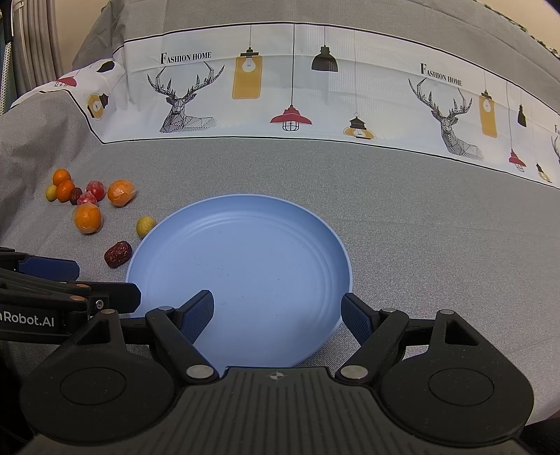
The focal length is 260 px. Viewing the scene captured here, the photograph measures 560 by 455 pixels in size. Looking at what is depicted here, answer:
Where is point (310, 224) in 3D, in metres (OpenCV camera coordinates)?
(0.033, -0.010, 0.266)

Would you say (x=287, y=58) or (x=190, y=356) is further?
(x=287, y=58)

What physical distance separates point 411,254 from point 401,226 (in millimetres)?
45

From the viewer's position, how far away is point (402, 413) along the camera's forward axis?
39 mm

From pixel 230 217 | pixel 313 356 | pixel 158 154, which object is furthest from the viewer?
pixel 158 154

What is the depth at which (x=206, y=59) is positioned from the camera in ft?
1.618

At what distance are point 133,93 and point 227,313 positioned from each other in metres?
0.611

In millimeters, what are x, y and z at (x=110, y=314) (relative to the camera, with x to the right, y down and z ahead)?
(-60, 29, 77)

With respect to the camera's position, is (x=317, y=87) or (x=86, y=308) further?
(x=317, y=87)

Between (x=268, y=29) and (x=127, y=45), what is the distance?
14.20 inches

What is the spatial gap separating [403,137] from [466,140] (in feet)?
0.615

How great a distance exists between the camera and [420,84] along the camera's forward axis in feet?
1.552

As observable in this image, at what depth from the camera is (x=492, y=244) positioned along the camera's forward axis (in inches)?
10.90

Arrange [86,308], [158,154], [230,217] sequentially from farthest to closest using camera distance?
[158,154], [230,217], [86,308]

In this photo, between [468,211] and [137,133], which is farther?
[137,133]

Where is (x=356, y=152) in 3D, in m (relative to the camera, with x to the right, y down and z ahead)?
(0.137, -0.143, 0.427)

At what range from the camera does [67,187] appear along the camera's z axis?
31.7cm

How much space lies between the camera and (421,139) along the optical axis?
1.577ft

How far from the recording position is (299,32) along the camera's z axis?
455 millimetres

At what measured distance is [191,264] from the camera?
25.0 centimetres

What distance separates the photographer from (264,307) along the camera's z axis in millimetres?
220

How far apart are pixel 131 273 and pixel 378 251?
0.822 feet

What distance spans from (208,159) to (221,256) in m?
0.211
